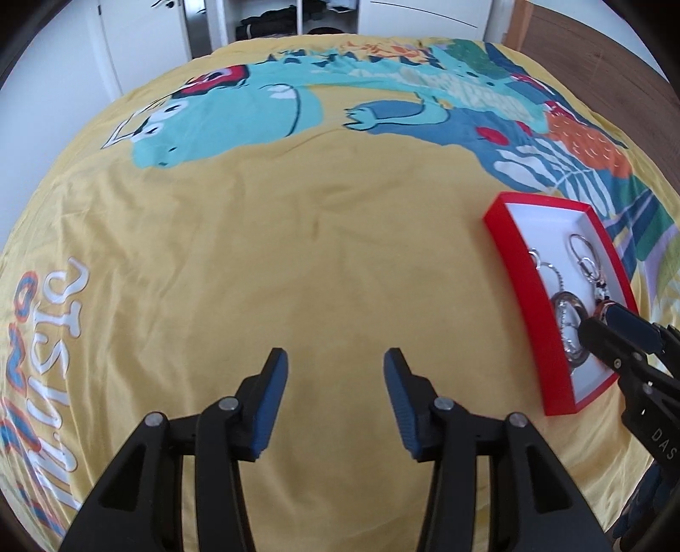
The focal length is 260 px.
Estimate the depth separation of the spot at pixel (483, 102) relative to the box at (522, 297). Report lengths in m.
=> about 0.194m
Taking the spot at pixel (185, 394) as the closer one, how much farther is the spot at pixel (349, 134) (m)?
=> about 0.125m
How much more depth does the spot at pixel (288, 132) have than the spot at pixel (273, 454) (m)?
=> about 0.145m
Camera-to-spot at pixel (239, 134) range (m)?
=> about 0.283m
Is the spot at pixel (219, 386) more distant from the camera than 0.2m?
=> no
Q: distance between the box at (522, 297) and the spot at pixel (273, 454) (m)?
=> about 0.226m
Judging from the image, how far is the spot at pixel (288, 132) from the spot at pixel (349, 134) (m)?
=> about 0.077m
